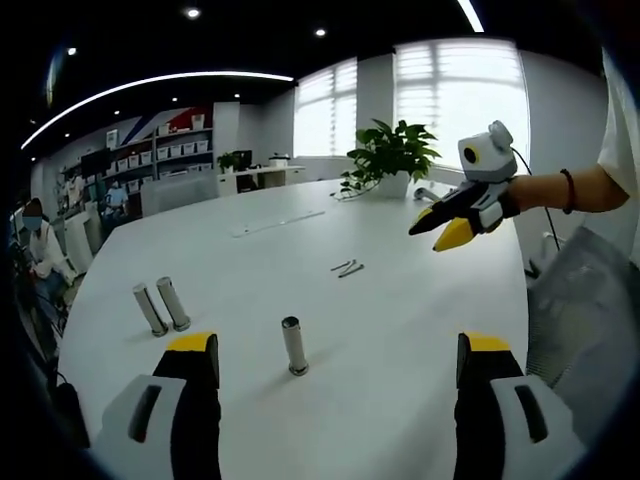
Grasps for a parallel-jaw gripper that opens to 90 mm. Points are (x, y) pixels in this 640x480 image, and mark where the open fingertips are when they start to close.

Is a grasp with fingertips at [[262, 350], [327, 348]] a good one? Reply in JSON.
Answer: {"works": true}

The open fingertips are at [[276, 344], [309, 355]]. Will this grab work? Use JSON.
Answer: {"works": true}

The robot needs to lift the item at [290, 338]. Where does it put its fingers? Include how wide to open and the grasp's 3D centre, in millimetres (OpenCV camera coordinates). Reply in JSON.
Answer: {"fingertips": [[273, 350], [316, 344]], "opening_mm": 36, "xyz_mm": [-33, 85, 157]}

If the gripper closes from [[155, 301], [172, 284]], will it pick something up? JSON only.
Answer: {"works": false, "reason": "misses"}

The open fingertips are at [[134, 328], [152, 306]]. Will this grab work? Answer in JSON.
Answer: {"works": false, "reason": "misses"}

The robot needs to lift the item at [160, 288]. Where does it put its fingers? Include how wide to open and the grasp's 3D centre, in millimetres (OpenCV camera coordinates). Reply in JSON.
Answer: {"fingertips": [[158, 310], [187, 296]], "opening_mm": 43, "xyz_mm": [-187, 68, 185]}

